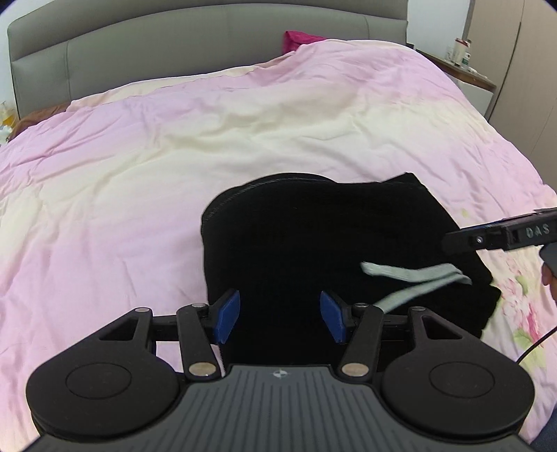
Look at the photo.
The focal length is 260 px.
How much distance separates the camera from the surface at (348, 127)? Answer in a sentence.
The surface at (348, 127) has a depth from the camera of 19.5 inches.
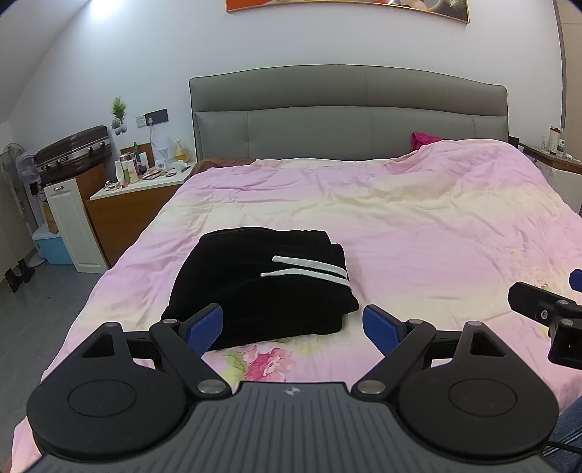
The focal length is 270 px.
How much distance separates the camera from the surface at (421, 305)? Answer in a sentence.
The surface at (421, 305) has a depth from the camera of 17.5 inches.
